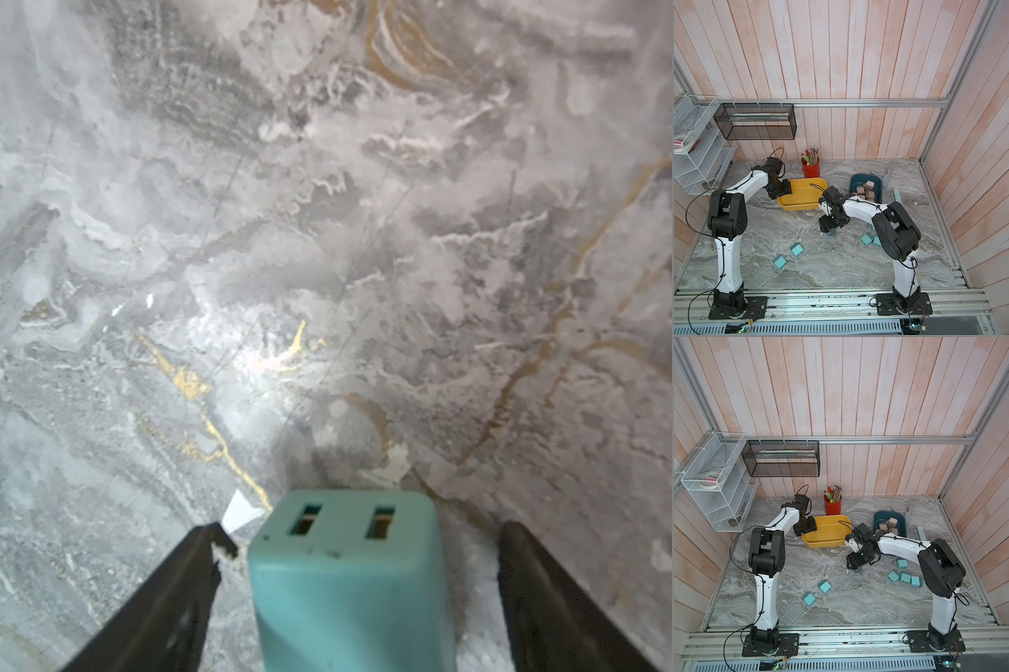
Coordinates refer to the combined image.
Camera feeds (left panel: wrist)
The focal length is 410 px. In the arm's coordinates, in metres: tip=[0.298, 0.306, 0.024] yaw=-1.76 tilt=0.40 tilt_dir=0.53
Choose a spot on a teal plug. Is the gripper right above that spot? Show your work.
Teal plug: at (348, 589)
Spot straight below the gripper: (366, 552)
Error right in the image ~ 0.000 m
Error up in the image ~ 0.004 m
Image right, in the arm's axes = (cos(yaw), sin(yaw)) = (cos(-1.76), sin(-1.76)) = (-0.188, -0.982)
Image up, in the arm's axes = (-sin(yaw), cos(yaw)) = (0.982, -0.188)
Move = error right * image right + error up * image up = 0.000 * (-0.188, -0.982) + 0.004 * (0.982, -0.188) = (0.004, -0.001) m
Goal = tip + move = (0.298, 0.306) + (0.004, -0.001) = (0.302, 0.305) m
Distance to move = sqrt(0.004**2 + (-0.001)**2) = 0.004 m
Lined up (within 0.02 m)? 0.004 < 0.02, so yes
